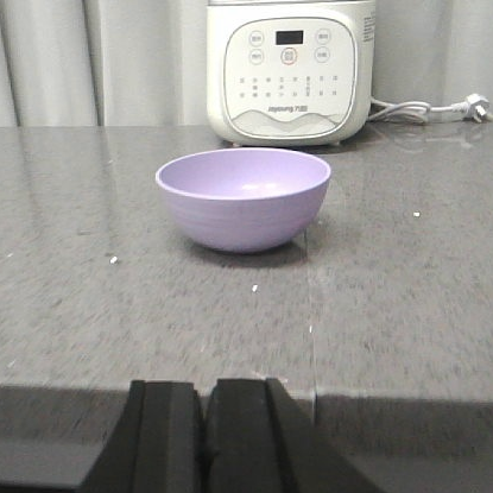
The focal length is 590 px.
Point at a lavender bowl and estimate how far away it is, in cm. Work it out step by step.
Position in the image: (242, 201)
Edge pixels: (165, 200), (322, 200)
Size in pixels = 322 - 165 = 157 px
Actual size ≈ 11.4 cm
Distance = focal length * actual size / size in pixels = 590 * 11.4 / 157 = 42.8 cm
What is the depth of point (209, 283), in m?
0.41
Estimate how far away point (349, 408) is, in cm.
29.7
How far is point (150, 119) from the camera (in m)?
0.91
